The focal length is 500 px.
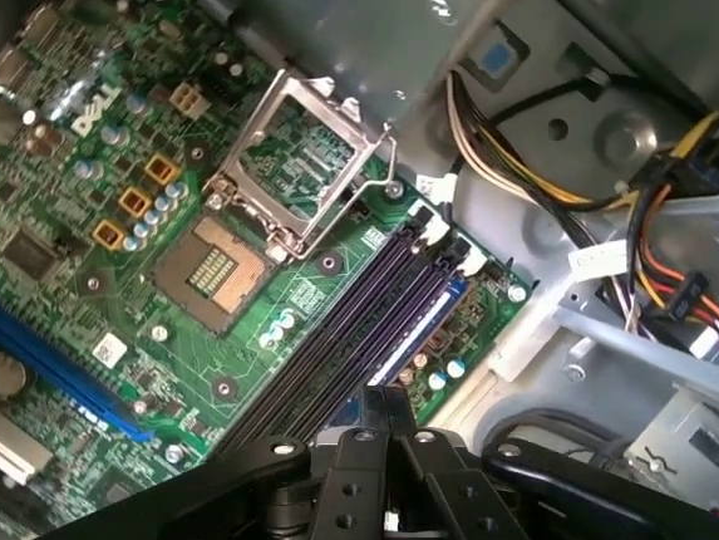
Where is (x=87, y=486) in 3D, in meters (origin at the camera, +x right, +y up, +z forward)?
(-0.127, -0.101, 0.227)

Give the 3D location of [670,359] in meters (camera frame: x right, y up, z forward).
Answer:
(0.091, -0.026, 0.146)

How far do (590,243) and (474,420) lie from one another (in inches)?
3.96

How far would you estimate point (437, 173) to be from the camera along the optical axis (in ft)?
0.748

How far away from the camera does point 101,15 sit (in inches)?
8.12

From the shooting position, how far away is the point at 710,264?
0.192 metres

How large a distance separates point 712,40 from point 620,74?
0.146 ft

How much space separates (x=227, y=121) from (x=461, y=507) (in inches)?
7.21

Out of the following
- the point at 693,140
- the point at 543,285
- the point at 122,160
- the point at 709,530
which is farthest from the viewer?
the point at 543,285

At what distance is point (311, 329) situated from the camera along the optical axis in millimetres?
221

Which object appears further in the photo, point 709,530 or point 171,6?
point 171,6

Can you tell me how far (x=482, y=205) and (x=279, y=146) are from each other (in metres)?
0.096

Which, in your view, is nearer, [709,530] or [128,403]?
[709,530]

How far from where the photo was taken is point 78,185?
21.4cm

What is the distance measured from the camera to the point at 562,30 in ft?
0.738

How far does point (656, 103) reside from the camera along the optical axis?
0.747 ft

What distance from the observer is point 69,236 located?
0.216 m

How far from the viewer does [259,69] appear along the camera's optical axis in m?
0.211

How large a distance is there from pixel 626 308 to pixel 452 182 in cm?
9.7

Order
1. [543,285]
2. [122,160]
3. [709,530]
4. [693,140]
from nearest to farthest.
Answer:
[709,530]
[693,140]
[122,160]
[543,285]

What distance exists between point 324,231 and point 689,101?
170 millimetres

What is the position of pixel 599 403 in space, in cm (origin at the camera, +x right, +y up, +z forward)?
(11.8, -6.6, 24.5)
